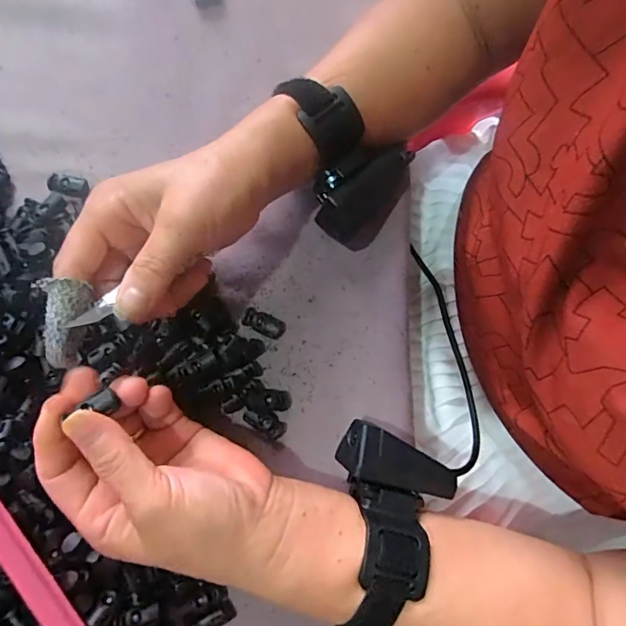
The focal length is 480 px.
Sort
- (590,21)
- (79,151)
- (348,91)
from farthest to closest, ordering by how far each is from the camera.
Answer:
(79,151) → (348,91) → (590,21)

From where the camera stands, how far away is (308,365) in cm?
33.3

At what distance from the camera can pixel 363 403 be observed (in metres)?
0.327

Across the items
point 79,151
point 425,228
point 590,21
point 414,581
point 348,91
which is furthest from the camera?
point 425,228

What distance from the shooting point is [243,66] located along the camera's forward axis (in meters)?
0.374

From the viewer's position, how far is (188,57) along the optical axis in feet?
1.228

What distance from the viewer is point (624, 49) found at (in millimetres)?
204

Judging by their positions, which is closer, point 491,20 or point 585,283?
point 585,283

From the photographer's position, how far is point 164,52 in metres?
0.374

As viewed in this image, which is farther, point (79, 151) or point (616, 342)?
point (79, 151)

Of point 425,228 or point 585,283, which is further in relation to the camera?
point 425,228

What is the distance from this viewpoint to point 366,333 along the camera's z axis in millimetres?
337

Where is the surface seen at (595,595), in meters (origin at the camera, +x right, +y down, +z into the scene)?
(0.155, 0.155, 0.271)

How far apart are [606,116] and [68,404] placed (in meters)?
0.281

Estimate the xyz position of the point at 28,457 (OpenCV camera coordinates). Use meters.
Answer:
(-0.167, 0.085, 0.282)

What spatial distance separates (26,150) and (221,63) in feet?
0.538

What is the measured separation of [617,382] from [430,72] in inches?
8.78

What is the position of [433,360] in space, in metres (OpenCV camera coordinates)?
(0.102, 0.040, 0.408)

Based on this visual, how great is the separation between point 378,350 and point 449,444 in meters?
0.122

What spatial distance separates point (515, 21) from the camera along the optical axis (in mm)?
313

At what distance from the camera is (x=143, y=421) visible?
0.270m

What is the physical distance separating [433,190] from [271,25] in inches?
7.89

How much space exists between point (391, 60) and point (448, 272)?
174mm
